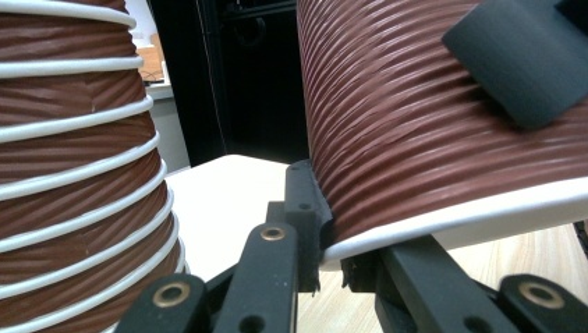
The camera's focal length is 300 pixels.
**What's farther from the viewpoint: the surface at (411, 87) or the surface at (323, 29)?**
The surface at (323, 29) sits farther back.

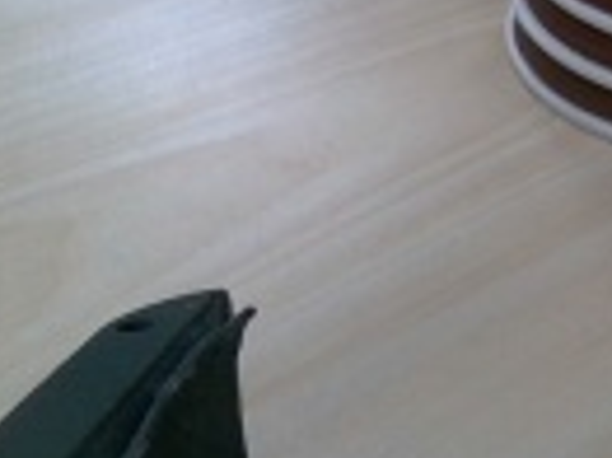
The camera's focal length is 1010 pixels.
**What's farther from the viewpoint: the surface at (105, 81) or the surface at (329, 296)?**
The surface at (105, 81) sits farther back.

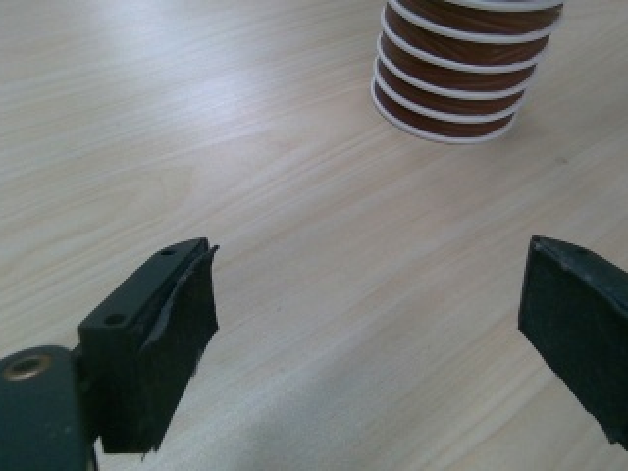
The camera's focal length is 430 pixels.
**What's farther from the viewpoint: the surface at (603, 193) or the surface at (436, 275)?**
The surface at (603, 193) sits farther back.

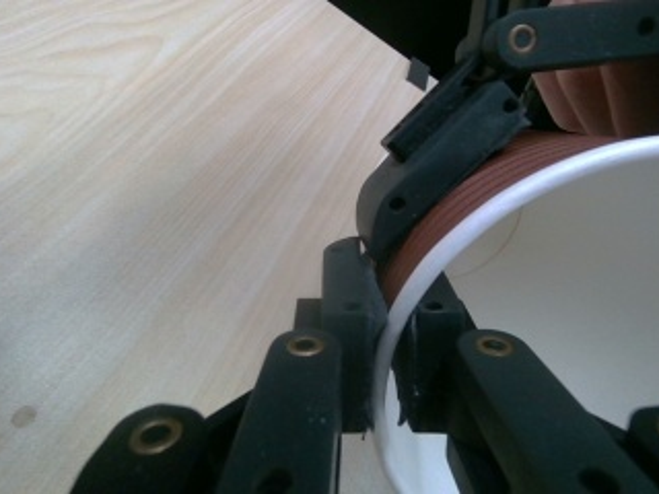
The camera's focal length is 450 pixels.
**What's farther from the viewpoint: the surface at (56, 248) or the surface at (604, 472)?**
The surface at (56, 248) sits farther back.

